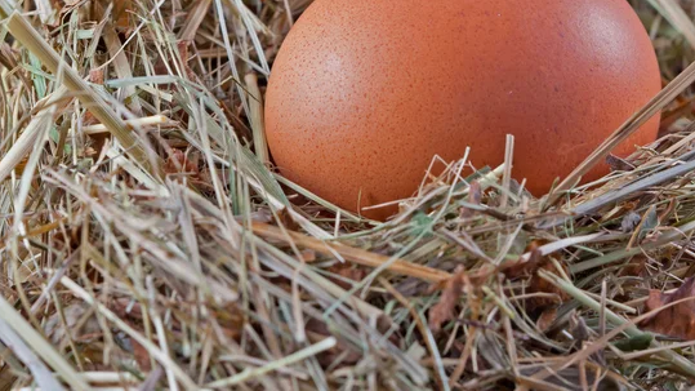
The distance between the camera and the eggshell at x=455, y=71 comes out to 16.9 centimeters.
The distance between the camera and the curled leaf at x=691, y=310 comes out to 16.0 centimeters.
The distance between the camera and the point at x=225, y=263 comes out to 15.3 centimeters.
